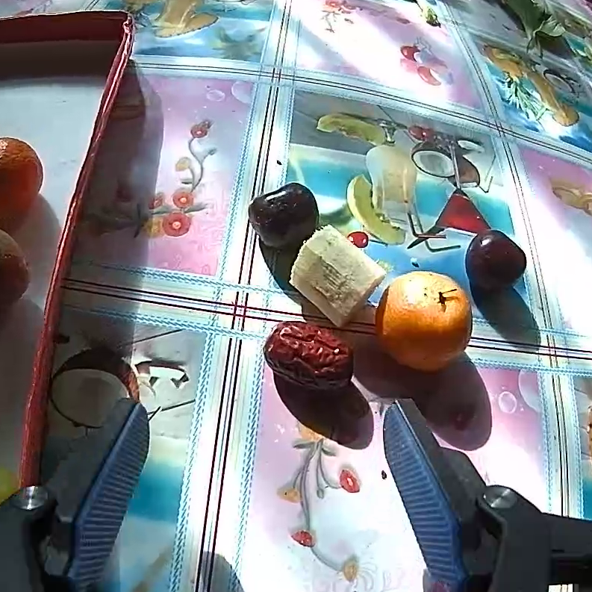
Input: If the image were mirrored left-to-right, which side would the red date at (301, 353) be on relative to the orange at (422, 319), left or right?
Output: Right
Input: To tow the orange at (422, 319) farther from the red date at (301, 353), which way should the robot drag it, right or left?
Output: Right
